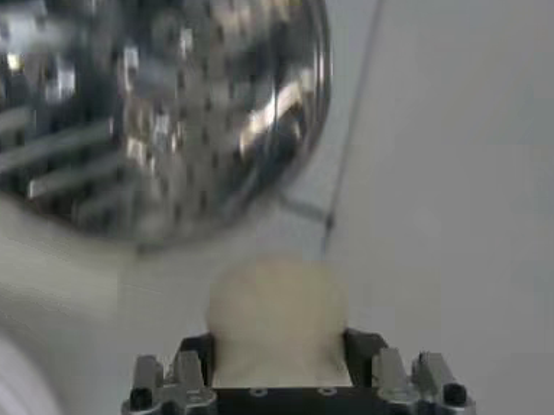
Query: Tell me if point (277,145) is beyond 20 cm from the camera.
Result: Yes
Query: Can you estimate how far point (534,206) is from point (324,41)?
Result: My estimate is 56 cm.
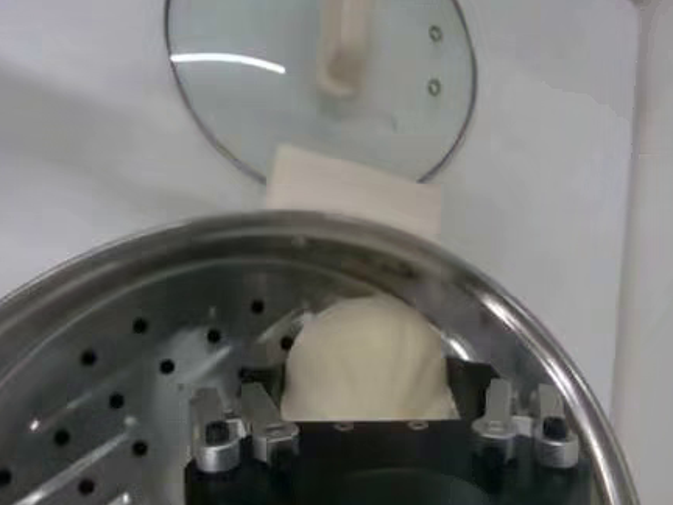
Query: Tell me if the baozi near (365,362) is beyond 40 cm from the camera.
Result: No
Query: Can you estimate how far the baozi near (365,362) is from point (265,348)?
Result: My estimate is 7 cm.
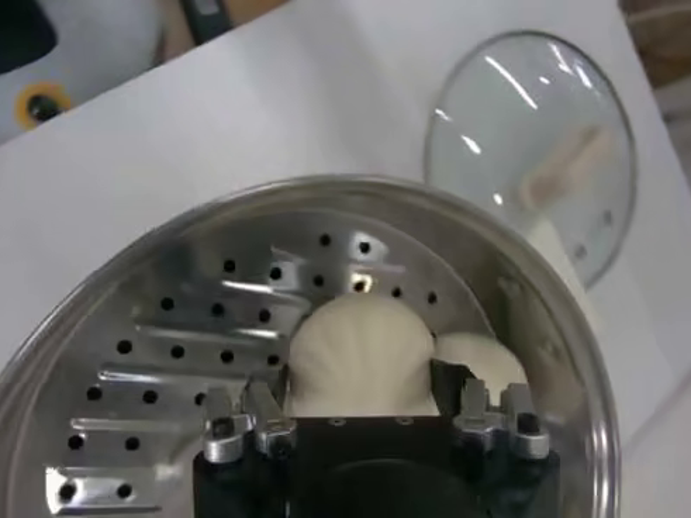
Query: Tell me if point (387,285) is beyond 10 cm from the camera.
Result: Yes
Query: Can you estimate how far point (634,473) is from point (417,282)?
Result: My estimate is 45 cm.
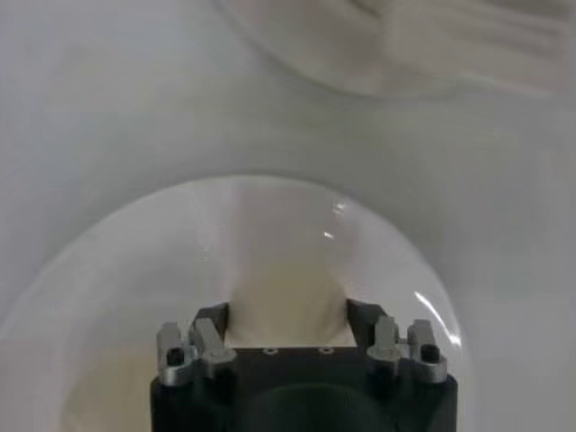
Query: Tell me if the plate near (94,305) is beyond 41 cm from the camera.
Result: No
Query: Can you estimate how far point (33,285) is from the plate near (94,305)?
Result: My estimate is 3 cm.
